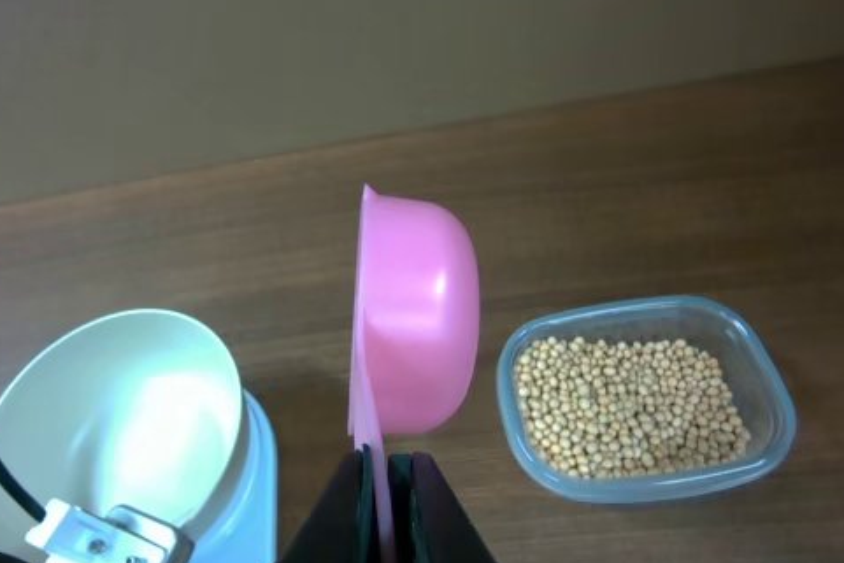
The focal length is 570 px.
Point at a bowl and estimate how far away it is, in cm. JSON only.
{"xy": [693, 318], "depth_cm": 37.0}
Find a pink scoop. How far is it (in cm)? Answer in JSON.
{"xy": [416, 323], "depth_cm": 10.3}
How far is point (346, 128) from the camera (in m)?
0.601
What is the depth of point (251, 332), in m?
0.489
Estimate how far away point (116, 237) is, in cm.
58.0
